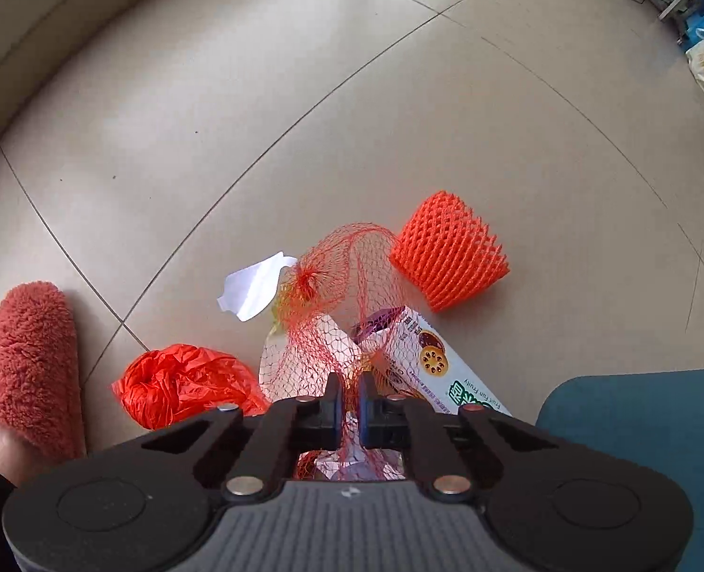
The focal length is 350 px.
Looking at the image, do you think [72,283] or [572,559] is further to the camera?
[72,283]

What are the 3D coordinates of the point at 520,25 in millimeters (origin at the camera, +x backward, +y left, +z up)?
(-449, -293, 465)

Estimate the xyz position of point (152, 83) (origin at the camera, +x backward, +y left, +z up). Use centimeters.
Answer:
(-37.2, 27.6, 27.8)

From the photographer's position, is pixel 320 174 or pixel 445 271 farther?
pixel 320 174

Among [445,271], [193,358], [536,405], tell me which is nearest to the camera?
[193,358]

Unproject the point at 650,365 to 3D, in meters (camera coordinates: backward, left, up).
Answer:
(-0.363, -0.425, -0.112)

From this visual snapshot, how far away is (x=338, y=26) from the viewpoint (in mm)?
407

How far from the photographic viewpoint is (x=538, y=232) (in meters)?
0.376

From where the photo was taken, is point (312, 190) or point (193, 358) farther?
point (312, 190)

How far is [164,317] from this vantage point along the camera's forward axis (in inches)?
12.87

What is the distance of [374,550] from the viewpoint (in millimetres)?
43

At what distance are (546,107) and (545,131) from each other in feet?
0.161

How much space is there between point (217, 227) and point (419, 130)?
0.828 feet

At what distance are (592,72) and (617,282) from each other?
15.96 inches

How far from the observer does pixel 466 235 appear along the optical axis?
0.295 m

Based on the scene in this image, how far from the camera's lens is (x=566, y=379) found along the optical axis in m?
0.348

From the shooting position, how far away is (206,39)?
1.278 ft

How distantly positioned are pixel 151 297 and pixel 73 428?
0.545 ft

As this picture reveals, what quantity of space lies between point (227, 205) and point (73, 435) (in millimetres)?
296

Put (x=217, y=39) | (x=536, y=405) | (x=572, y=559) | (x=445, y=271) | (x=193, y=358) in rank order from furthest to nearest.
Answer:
(x=217, y=39), (x=536, y=405), (x=445, y=271), (x=193, y=358), (x=572, y=559)

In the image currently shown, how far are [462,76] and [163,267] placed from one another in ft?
1.456

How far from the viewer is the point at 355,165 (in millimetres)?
371

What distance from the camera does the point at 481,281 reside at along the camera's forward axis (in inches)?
11.65
